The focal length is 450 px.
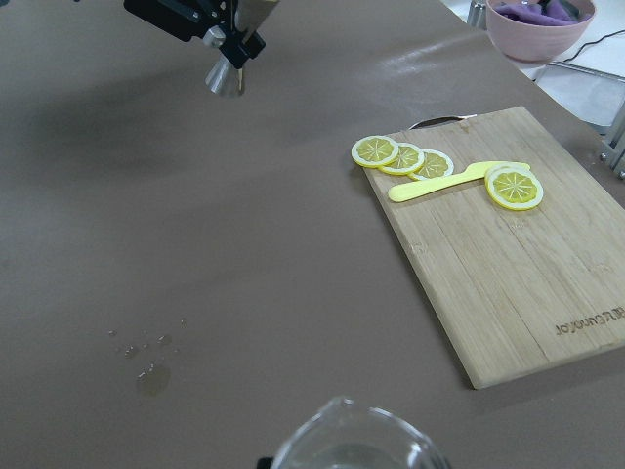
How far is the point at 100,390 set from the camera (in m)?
0.397

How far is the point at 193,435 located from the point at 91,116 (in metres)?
0.506

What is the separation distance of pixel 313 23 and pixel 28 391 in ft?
2.365

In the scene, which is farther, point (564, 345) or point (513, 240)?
point (513, 240)

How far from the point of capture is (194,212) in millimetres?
531

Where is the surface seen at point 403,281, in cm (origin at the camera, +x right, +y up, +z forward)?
(9.1, -4.9, 45.5)

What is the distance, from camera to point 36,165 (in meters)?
0.601

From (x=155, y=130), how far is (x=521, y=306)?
51.7 cm

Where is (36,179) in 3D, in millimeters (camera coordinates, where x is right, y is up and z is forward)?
(-359, 70, 583)

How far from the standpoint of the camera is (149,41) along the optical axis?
31.89 inches

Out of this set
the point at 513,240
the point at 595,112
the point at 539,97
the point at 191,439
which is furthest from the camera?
the point at 595,112

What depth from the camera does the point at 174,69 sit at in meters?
0.743

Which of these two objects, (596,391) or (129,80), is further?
(129,80)

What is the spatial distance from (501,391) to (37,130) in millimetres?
681

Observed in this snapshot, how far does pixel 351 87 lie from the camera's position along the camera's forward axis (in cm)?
68.4

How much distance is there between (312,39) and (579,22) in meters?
0.479

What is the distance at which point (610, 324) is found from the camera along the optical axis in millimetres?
394

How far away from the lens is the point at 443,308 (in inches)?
16.33

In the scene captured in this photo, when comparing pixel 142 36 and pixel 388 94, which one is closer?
pixel 388 94

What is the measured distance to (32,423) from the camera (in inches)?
14.98

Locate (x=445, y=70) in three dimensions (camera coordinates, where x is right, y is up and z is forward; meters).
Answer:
(0.205, 0.252, 0.701)

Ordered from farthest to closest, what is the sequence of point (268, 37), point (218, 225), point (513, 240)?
point (268, 37) > point (218, 225) > point (513, 240)

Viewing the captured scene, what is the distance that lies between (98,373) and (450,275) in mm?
339
